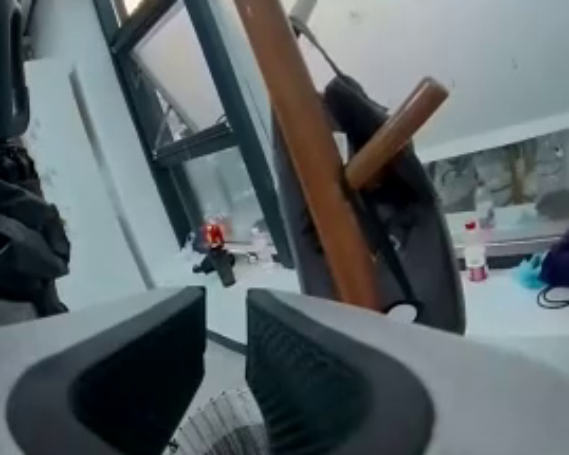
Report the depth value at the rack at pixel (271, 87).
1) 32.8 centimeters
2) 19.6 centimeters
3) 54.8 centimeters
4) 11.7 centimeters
2) 19.6 centimeters
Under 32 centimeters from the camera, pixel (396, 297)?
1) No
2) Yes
2) Yes
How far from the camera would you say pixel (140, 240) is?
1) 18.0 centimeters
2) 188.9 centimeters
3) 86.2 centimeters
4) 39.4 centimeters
2) 188.9 centimeters
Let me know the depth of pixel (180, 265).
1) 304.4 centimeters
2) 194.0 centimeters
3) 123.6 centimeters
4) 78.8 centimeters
2) 194.0 centimeters
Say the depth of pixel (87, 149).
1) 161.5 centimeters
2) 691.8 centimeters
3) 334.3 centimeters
1) 161.5 centimeters
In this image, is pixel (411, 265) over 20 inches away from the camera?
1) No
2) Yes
1) No
